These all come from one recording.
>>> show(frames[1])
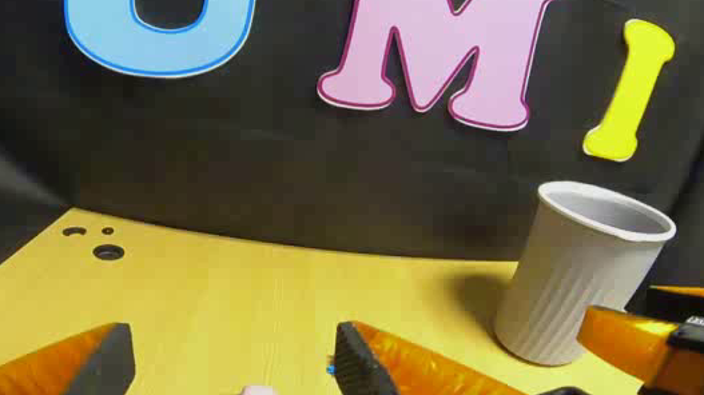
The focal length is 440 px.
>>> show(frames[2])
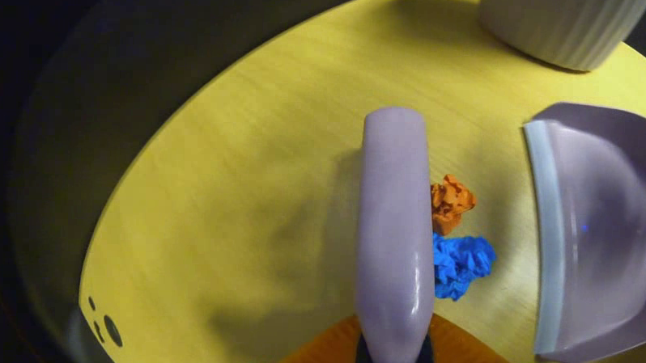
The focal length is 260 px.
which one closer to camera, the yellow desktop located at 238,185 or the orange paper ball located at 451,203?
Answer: orange paper ball
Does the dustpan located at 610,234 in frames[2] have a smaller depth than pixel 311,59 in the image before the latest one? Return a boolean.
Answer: true
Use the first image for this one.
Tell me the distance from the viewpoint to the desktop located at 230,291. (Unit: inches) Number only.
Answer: 24.0
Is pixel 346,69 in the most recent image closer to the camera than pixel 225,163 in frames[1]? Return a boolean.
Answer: true
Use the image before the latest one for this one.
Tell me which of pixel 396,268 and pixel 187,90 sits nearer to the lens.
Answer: pixel 187,90
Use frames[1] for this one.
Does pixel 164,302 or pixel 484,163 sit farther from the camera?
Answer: pixel 484,163
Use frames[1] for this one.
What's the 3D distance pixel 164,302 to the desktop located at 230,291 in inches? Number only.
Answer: 4.0
